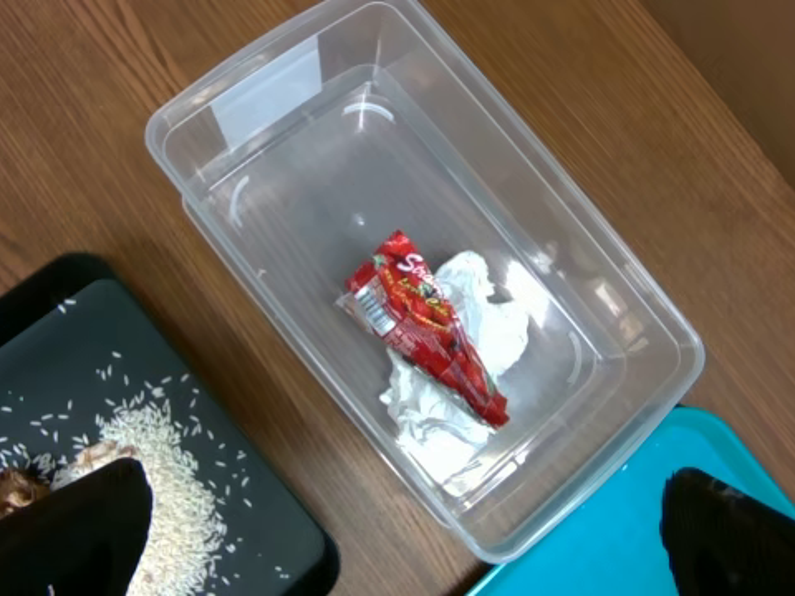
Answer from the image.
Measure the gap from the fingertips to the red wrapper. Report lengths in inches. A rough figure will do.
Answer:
Roughly 10 inches.
